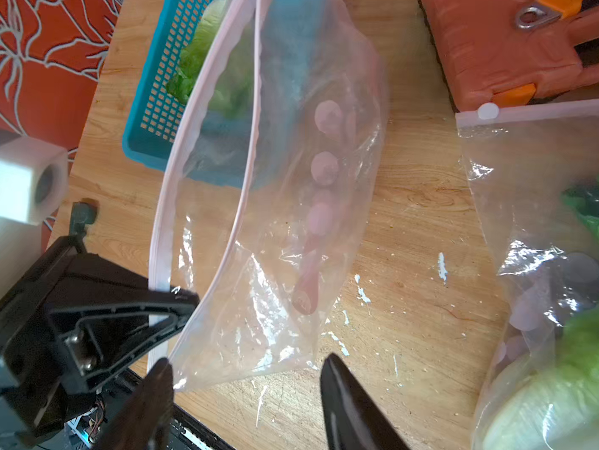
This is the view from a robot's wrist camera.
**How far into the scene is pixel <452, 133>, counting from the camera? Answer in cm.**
37.2 cm

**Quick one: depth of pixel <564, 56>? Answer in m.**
0.301 m

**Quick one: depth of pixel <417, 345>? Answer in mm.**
354 mm

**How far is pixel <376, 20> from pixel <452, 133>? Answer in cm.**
18.8 cm

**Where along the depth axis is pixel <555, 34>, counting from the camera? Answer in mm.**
309 mm

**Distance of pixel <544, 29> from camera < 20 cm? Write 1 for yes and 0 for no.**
0

